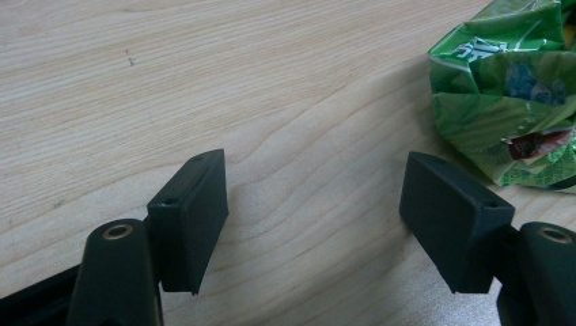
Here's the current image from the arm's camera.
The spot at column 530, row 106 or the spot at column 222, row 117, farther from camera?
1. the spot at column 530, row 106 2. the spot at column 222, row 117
2

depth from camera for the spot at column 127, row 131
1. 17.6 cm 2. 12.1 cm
2

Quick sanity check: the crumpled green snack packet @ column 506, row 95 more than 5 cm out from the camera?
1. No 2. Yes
2

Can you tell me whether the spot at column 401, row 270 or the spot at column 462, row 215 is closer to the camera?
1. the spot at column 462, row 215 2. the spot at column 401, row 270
1

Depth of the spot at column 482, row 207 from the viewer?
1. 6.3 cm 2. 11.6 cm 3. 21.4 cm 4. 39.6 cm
1

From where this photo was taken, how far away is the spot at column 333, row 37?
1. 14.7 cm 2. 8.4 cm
1

